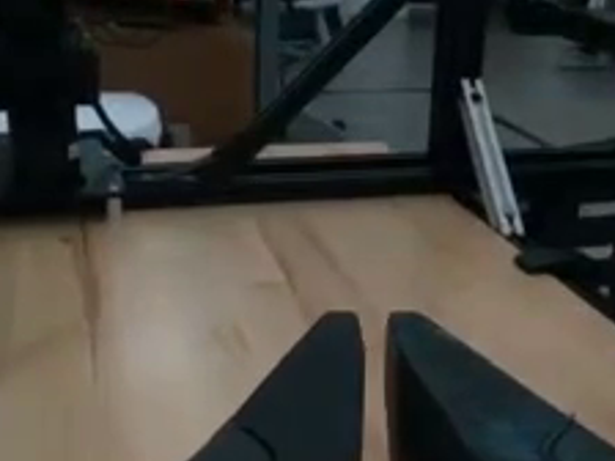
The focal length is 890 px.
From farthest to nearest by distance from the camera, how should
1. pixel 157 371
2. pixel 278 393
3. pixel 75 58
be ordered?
pixel 75 58 → pixel 157 371 → pixel 278 393

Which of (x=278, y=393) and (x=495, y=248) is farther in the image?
(x=495, y=248)

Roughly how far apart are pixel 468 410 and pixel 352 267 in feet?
1.892

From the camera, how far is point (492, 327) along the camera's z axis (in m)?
0.572

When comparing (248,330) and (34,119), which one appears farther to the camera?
(34,119)

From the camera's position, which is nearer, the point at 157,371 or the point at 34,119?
the point at 157,371

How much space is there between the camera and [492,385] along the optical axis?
0.084 metres

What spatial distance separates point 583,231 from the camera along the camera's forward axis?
33.86 inches

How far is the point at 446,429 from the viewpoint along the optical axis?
0.080 metres

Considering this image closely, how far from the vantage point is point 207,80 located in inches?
95.27

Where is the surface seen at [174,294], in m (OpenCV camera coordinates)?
(-0.090, 0.043, 0.602)

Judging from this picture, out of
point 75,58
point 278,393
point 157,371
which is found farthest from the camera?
point 75,58

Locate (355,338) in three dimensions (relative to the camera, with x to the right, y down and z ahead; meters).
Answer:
(0.005, 0.012, 0.097)

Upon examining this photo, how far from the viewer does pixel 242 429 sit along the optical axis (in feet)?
0.246

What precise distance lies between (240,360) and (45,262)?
20.2 cm

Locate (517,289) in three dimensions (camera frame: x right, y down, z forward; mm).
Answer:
(148, 41, 629)

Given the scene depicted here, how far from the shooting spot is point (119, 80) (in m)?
2.410

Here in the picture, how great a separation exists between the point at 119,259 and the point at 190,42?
184.2 centimetres

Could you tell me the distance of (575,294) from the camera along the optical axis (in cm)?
63.1

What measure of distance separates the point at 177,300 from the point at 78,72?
0.219m

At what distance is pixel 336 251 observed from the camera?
68.3 centimetres

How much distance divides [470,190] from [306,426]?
74.1cm

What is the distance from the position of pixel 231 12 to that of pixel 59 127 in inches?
77.82
